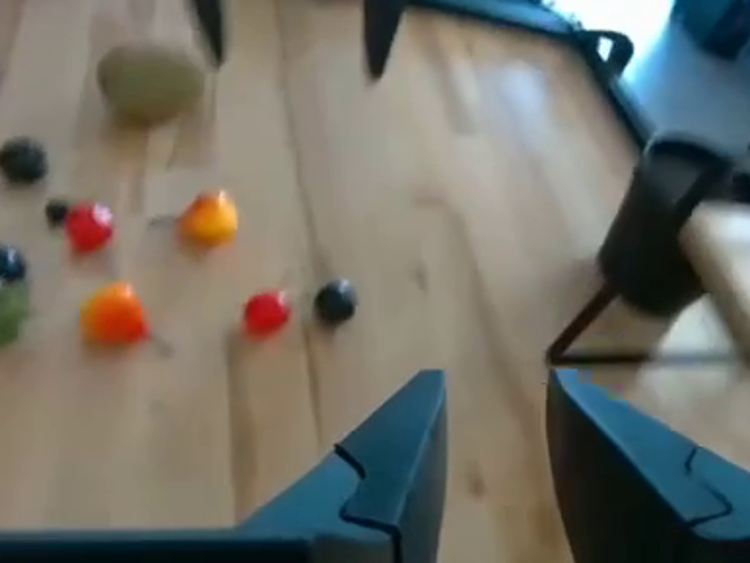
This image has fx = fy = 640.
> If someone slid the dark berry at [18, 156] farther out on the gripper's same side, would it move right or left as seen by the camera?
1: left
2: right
1
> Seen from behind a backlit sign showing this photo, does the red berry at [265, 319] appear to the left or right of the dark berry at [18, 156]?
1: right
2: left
2
